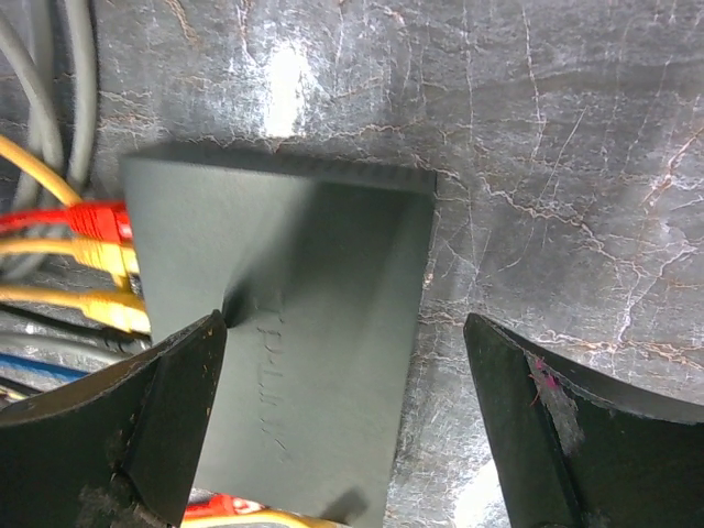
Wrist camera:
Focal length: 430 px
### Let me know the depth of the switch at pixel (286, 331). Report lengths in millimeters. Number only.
149

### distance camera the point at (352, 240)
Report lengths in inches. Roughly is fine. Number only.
5

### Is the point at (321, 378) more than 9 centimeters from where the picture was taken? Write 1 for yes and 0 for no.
1

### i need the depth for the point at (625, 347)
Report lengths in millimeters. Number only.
153

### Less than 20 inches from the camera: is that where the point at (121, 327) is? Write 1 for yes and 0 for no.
1

